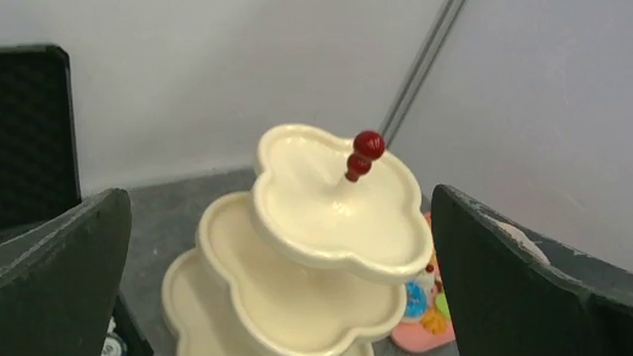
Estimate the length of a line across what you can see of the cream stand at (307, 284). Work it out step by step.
True size ~ 22.8 cm
Edges: (198, 232), (394, 325)
Size in pixels = sqrt((394 - 198)**2 + (325 - 232)**2) = 217 px
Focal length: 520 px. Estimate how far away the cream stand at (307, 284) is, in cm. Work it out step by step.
Distance from the camera = focal length * true size / size in pixels = 520 * 22.8 / 217 = 54.6 cm
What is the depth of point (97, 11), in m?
0.619
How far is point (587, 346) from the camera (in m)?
0.072
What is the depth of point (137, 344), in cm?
53.8
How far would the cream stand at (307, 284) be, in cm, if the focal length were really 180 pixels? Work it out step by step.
Distance from the camera = focal length * true size / size in pixels = 180 * 22.8 / 217 = 18.9 cm
